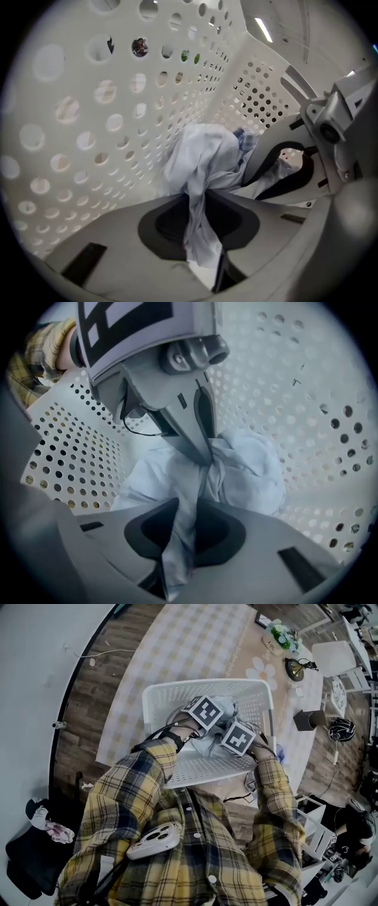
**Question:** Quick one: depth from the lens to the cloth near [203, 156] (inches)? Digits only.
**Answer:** 4.3

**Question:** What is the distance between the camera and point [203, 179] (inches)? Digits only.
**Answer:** 4.0

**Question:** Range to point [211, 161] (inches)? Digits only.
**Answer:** 4.5

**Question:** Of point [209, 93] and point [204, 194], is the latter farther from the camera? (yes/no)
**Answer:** no

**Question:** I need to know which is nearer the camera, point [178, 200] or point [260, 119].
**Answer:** point [178, 200]

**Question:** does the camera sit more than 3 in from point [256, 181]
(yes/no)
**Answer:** yes

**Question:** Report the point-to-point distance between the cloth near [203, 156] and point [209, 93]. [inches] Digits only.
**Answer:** 3.6

